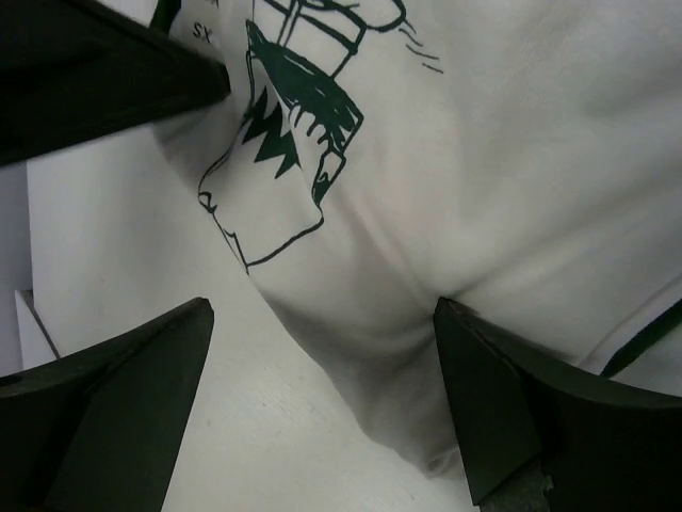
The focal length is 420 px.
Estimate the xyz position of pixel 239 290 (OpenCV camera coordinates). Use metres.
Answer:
(-0.060, 0.017, 0.247)

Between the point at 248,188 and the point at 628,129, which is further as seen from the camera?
the point at 248,188

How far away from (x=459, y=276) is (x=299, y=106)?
8.6 centimetres

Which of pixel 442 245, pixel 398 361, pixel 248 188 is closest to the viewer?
pixel 442 245

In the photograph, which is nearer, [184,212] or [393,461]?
[393,461]

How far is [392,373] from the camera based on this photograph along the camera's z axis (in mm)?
168

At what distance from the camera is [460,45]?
0.12 m

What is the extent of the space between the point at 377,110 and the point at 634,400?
11.5 cm

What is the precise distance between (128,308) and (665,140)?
1.270ft

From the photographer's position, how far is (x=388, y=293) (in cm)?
15.7

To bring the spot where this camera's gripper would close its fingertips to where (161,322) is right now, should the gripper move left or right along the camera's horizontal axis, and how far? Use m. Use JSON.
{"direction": "left", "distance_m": 0.043}

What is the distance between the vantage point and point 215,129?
0.20 metres

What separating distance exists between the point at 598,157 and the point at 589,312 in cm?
4.2

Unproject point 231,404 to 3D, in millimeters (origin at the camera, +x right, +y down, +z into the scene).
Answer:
(-72, 94, 274)

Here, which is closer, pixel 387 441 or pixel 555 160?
pixel 555 160

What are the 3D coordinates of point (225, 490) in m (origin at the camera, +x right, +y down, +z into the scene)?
(-0.084, 0.165, 0.300)

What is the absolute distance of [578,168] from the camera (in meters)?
0.11

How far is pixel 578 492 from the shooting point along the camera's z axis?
2.63 inches

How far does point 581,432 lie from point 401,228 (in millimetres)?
96

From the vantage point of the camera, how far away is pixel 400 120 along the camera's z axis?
0.14 metres

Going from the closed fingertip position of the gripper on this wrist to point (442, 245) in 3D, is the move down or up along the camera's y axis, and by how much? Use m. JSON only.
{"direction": "up", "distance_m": 0.022}

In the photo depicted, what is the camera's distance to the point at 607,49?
106 millimetres

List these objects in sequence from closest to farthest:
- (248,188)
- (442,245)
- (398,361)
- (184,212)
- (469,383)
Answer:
(469,383) < (442,245) < (398,361) < (248,188) < (184,212)

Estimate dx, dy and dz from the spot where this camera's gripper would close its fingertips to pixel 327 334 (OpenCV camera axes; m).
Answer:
(0.001, 0.014, 0.026)

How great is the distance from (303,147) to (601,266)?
0.11m

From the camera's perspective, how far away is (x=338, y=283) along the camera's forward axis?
16.5 cm

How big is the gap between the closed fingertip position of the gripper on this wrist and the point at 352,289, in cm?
1.8
